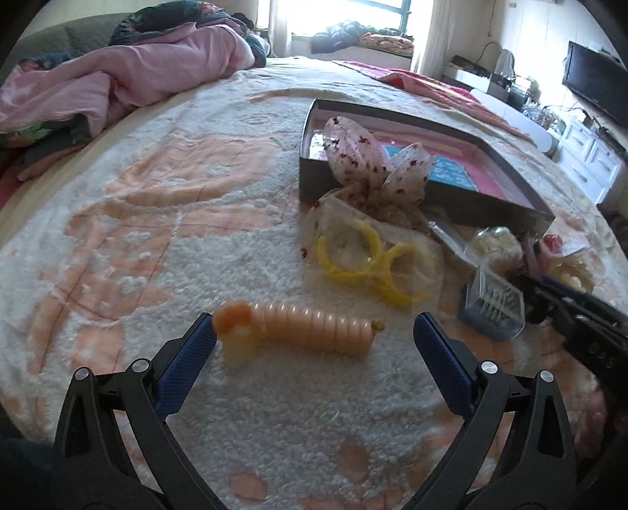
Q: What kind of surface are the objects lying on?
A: A bed with a fuzzy patterned blanket
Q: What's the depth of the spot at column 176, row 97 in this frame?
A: 46.2 centimeters.
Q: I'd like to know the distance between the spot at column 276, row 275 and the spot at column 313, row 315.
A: 4.2 centimeters.
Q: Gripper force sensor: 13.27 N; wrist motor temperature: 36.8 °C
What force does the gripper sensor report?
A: The gripper force sensor reports 13.27 N.
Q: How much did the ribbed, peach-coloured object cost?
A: Can't tell from the photo
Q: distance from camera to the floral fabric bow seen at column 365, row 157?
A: 14.5 centimeters.
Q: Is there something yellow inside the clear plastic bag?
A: Yes, there is a yellow item inside the clear bag.
